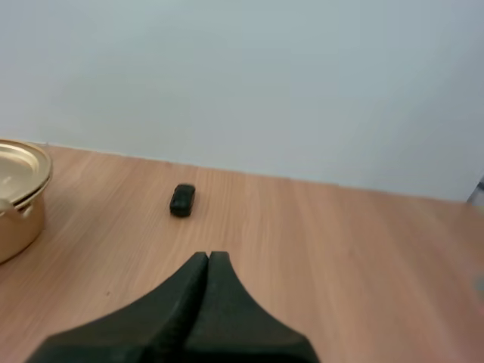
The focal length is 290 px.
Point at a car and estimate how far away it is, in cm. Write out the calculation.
Position in the image: (182, 200)
Endpoints: (171, 198), (193, 202)
Span in pixels = sqrt((193 - 171)^2 + (202 - 198)^2) = 22 px
Physical span ≈ 2.9 cm
Depth = focal length * physical span / span in pixels = 290 * 2.9 / 22 = 38.2 cm
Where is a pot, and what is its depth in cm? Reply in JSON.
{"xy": [18, 193], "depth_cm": 26.3}
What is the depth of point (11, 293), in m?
0.258
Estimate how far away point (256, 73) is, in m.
0.421
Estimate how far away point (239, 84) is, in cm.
42.9
